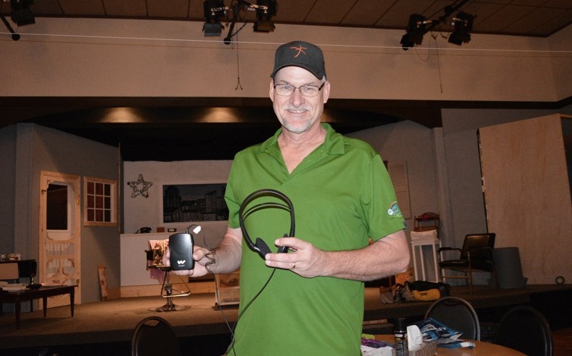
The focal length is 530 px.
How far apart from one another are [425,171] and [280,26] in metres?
3.72

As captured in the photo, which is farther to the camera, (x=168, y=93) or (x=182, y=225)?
(x=182, y=225)

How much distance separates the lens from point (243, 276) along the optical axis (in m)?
1.28

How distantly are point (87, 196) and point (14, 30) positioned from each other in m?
3.18

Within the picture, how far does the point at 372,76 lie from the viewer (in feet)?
31.6

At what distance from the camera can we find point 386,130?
1035cm

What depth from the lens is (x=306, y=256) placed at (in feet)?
3.31

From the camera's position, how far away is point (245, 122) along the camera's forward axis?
9156 millimetres

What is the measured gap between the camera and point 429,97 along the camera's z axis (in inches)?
386

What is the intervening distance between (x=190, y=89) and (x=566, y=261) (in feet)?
20.7

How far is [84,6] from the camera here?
8258 millimetres

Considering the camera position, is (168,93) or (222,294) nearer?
(222,294)

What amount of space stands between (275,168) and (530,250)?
304 inches

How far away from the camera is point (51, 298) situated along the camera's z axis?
356 inches

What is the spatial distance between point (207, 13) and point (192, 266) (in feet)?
22.5

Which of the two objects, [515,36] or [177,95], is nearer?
[177,95]

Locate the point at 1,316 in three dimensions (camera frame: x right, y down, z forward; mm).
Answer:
(-4192, 2043, 7824)

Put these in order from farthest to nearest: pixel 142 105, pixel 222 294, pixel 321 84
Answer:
pixel 142 105
pixel 222 294
pixel 321 84

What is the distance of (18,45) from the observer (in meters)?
8.30

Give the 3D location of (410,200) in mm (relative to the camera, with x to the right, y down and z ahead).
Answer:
(2335, 416, 9969)

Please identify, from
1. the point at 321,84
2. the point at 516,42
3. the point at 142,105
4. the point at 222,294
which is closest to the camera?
the point at 321,84

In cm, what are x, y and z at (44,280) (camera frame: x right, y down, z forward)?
(-399, 170, 880)

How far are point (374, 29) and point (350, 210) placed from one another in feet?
29.9
